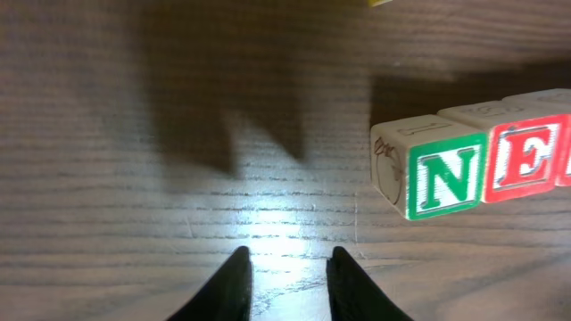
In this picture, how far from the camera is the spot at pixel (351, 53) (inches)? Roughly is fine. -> The depth is 4 inches.
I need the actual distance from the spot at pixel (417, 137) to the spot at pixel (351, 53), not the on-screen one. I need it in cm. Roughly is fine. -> They're about 4 centimeters apart.
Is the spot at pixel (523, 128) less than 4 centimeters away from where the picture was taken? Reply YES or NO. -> NO
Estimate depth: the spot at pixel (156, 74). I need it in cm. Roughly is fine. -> That's 10 centimeters.
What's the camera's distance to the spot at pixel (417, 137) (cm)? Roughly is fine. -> Approximately 10 centimeters.
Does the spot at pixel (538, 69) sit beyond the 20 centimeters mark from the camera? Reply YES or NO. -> NO
